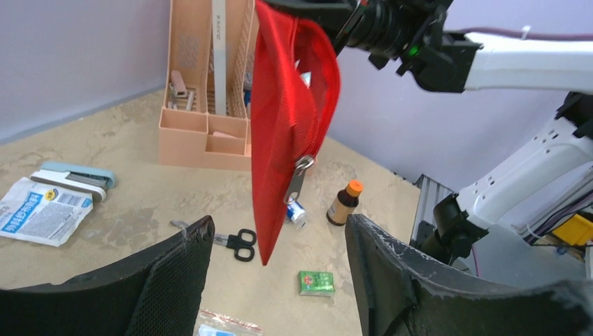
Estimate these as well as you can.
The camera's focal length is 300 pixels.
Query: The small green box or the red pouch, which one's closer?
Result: red pouch
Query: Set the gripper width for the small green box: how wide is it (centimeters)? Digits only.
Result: 3.6
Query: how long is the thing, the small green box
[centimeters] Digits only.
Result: 5.4
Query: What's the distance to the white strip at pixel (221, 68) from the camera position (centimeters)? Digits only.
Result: 54.6
